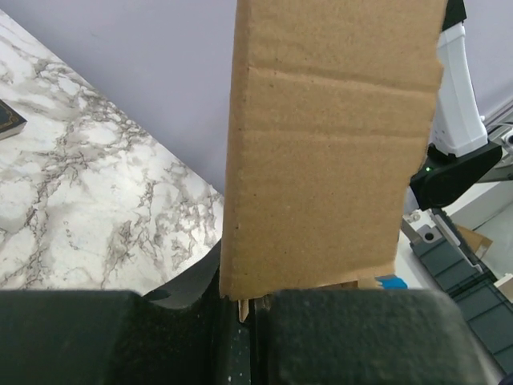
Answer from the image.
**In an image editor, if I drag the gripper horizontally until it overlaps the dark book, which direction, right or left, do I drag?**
left

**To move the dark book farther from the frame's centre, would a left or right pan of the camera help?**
right

